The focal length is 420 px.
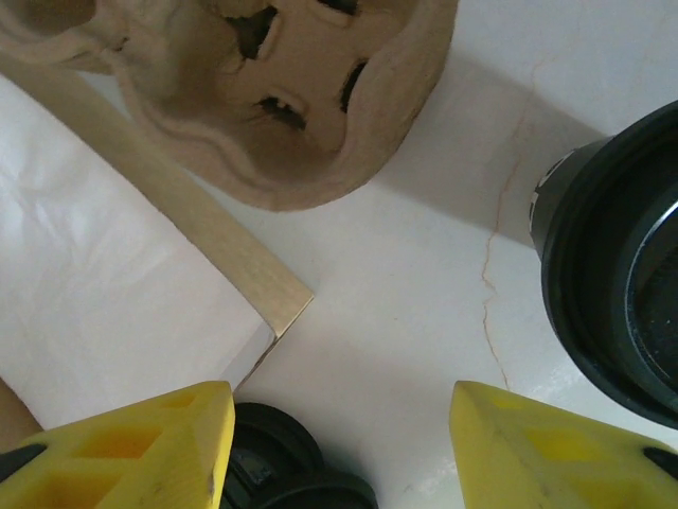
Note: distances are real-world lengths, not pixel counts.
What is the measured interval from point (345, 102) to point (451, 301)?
0.123 meters

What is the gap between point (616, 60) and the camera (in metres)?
0.184

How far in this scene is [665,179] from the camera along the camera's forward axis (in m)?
0.091

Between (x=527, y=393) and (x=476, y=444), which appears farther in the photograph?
(x=527, y=393)

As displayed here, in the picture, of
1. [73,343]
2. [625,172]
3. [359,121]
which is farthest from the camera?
[73,343]

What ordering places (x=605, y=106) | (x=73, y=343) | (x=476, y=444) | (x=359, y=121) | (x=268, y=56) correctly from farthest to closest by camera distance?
1. (x=73, y=343)
2. (x=605, y=106)
3. (x=268, y=56)
4. (x=359, y=121)
5. (x=476, y=444)

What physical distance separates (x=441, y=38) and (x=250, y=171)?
70 millimetres

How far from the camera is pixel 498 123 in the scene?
20.2 cm

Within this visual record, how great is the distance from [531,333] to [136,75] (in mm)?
219

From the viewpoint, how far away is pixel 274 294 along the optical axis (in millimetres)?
214

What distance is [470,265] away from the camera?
222 millimetres

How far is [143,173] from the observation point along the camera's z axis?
210 millimetres

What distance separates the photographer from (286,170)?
14.3 cm

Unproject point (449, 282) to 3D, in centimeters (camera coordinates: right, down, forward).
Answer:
(6.1, 1.5, 22.7)

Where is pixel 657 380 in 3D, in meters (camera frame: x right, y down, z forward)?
(0.076, 0.030, 0.098)

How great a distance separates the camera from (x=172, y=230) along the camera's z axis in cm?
22.4

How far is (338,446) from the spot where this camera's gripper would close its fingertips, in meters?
0.201

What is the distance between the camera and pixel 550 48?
189mm

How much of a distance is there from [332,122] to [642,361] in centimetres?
12.7

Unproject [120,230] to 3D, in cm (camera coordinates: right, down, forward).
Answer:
(-12.1, -1.3, 23.2)

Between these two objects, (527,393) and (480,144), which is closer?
(480,144)

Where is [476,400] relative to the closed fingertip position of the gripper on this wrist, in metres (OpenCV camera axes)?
(0.025, -0.006, -0.014)

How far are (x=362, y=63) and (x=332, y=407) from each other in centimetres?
20.2

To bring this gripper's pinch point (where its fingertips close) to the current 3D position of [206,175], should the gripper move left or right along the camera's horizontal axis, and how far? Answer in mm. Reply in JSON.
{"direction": "left", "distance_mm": 46}

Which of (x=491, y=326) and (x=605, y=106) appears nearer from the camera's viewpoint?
(x=605, y=106)

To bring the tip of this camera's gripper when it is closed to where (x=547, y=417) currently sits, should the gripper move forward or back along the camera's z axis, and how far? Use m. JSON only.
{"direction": "back", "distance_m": 0.021}

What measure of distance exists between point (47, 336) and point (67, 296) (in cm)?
3.7
